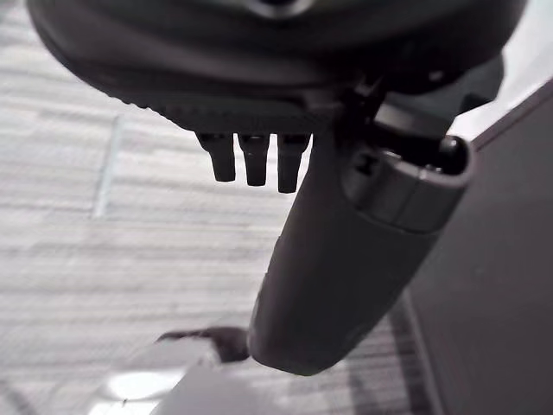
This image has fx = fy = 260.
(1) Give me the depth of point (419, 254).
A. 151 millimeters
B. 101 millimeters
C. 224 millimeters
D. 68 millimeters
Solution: D
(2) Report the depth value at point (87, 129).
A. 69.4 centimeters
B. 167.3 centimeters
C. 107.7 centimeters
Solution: A
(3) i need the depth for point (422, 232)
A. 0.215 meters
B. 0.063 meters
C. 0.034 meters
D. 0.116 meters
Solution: B
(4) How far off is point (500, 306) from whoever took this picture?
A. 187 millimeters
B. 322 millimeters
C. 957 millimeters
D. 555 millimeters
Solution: B
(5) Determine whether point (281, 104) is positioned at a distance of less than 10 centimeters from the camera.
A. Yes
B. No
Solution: A
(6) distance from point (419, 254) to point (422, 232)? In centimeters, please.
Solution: 0.8 centimeters
